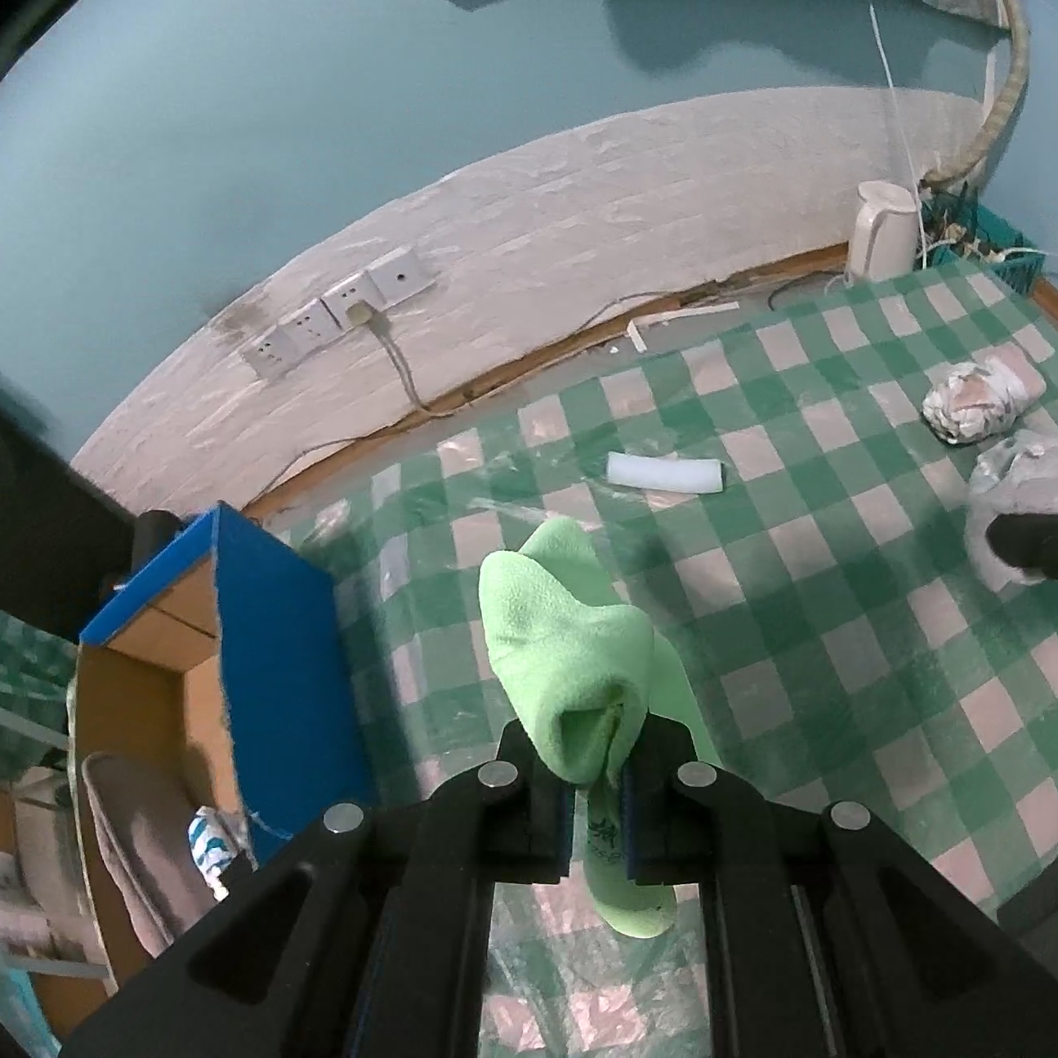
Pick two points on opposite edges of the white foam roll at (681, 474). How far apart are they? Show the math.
Real span ≈ 7.0 cm
Opposite edges: (606, 467), (724, 478)
Apparent span = √((724 - 606)² + (478 - 467)²) = 119 px
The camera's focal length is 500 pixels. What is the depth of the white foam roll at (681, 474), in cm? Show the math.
Depth = focal length · real span / apparent span = 500 · 7.0 / 119 = 29.4 cm
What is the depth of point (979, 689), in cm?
20.4
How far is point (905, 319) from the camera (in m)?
0.314
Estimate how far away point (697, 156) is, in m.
0.625
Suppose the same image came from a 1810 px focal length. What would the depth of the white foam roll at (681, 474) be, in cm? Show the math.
Depth = focal length · real span / apparent span = 1810 · 7.0 / 119 = 106.5 cm
